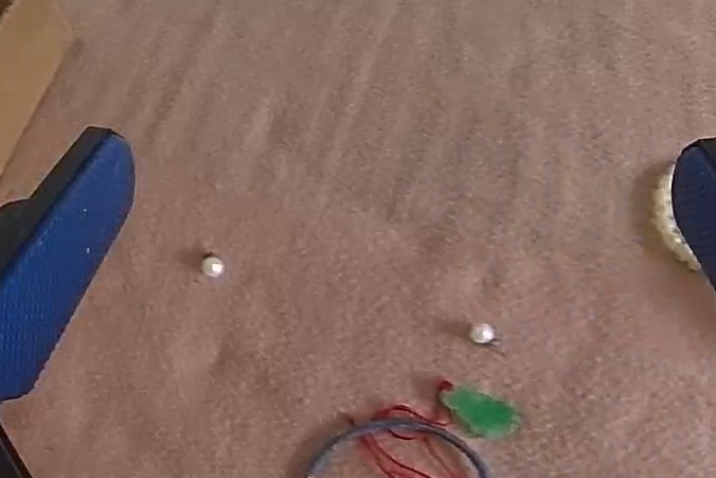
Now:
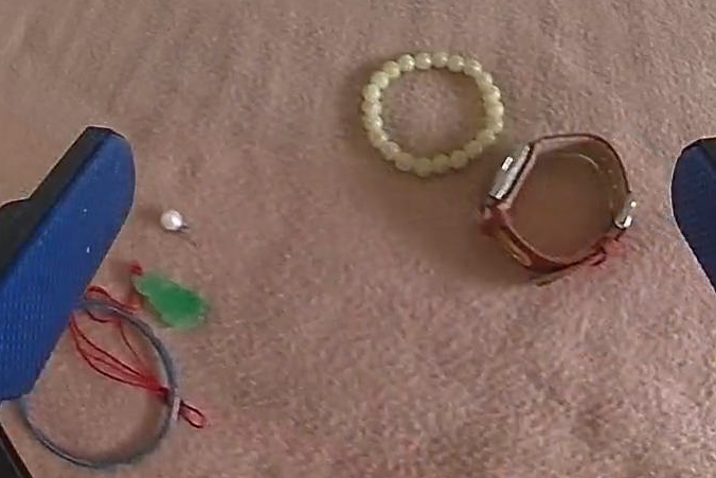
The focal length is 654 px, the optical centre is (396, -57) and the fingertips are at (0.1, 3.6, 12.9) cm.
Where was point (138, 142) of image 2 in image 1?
[425, 251]
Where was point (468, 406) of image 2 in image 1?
out of view
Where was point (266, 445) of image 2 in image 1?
out of view
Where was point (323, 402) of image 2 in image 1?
out of view
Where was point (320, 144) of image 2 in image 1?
[618, 249]
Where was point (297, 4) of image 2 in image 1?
[576, 105]
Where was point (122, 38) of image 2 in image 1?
[393, 138]
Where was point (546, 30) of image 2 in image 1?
out of view
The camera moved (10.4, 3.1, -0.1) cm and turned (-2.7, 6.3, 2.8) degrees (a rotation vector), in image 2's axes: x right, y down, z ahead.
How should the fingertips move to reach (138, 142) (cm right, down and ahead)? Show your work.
Same point in image 1: (425, 251)
Lens distortion: too large to triangulate
Depth by eye ≈ 26.0 cm
Right of the camera ≈ -11.3 cm
Down from the camera ≈ 8.7 cm
Offset = (right, down, depth) - fingertips = (-11.3, 8.7, 26.0) - (0.1, 3.6, 12.9) = (-11.4, 5.1, 13.1) cm
Between the fingers? no
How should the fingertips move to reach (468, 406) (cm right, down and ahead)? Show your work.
Same point in image 1: out of view, so can't triangulate
Depth by eye ≈ 18.7 cm
Right of the camera ≈ 2.5 cm
Down from the camera ≈ 16.3 cm
Offset = (right, down, depth) - fingertips = (2.5, 16.3, 18.7) - (0.1, 3.6, 12.9) = (2.4, 12.7, 5.8) cm
Between the fingers? no
